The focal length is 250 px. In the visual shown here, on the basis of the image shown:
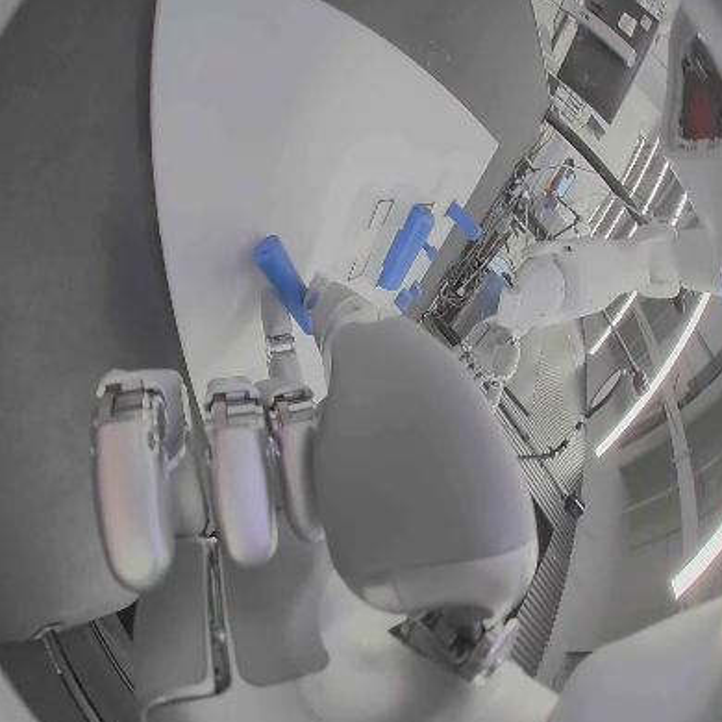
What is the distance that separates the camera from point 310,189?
109 millimetres

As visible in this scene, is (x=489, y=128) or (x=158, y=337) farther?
(x=489, y=128)

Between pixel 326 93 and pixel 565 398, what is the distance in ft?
9.450

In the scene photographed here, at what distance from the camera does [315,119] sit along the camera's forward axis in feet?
0.274

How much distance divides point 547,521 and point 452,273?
5.009 feet

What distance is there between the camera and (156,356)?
3.99 inches

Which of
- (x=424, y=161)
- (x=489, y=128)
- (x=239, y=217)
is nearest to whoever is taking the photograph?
(x=239, y=217)

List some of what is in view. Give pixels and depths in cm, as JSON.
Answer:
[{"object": "blue peg", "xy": [280, 274], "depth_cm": 11.4}]

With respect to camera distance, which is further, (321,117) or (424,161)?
(424,161)

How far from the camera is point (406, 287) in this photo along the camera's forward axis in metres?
0.346

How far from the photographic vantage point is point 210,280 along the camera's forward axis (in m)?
0.098

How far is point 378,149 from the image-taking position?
0.404 ft

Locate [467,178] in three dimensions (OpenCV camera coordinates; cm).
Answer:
(13.4, -17.8, 26.2)

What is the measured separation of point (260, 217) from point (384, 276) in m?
0.126

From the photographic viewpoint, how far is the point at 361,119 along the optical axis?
100 mm

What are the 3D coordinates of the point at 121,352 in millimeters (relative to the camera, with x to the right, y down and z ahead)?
(-108, -2, 82)

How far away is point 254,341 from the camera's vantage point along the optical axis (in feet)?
0.520
